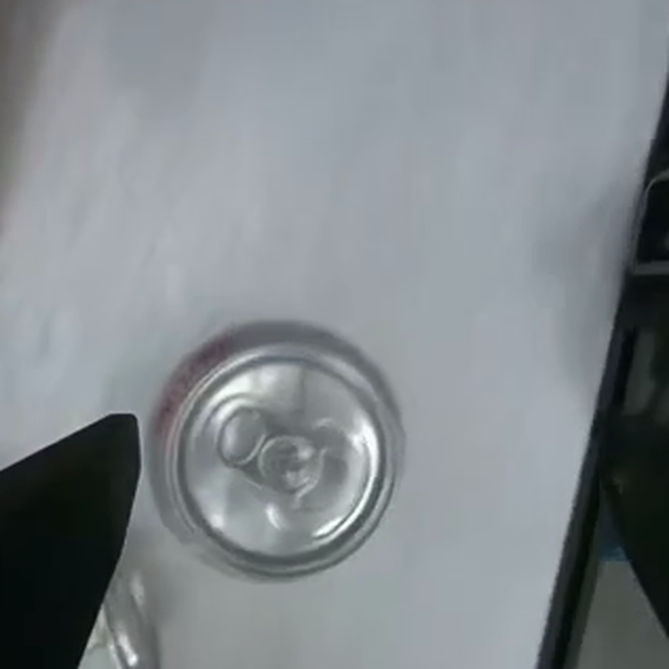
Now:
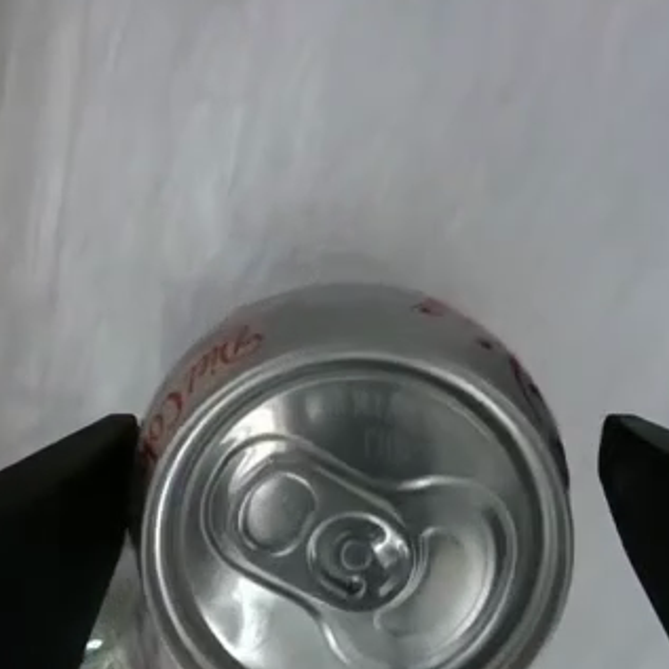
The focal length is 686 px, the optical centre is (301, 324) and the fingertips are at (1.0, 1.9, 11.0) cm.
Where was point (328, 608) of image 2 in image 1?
[269, 493]
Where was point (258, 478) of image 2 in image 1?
[232, 418]
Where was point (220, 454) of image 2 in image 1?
[213, 405]
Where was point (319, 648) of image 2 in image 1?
[262, 518]
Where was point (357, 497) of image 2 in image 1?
[286, 429]
